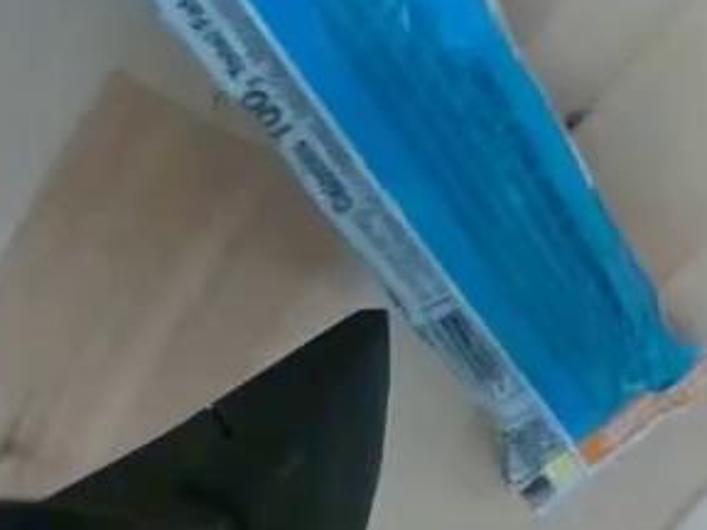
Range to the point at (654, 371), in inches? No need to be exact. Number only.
5
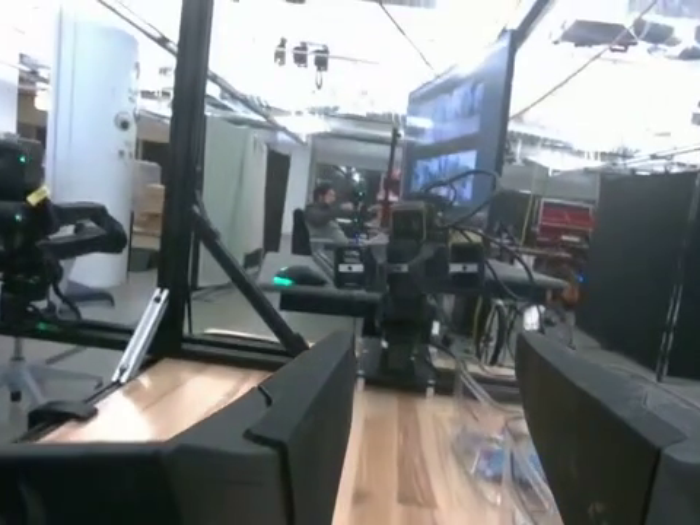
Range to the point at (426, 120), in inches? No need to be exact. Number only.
58
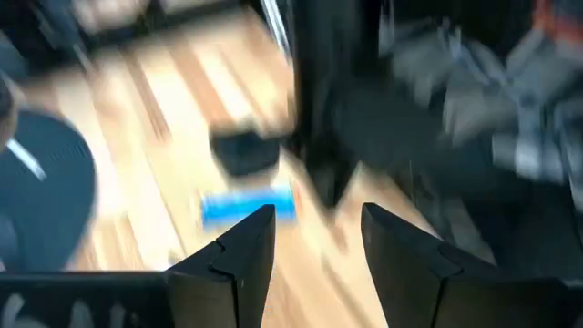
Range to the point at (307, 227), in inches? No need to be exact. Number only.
14
